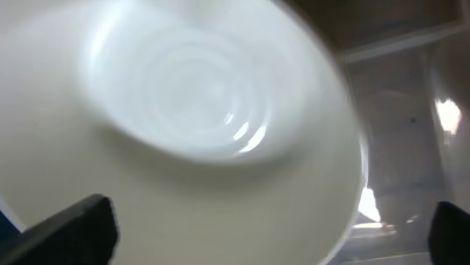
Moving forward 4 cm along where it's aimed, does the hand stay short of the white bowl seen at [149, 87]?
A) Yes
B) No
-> A
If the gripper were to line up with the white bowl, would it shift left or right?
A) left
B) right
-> A
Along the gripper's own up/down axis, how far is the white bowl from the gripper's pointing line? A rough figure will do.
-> 1 cm up.
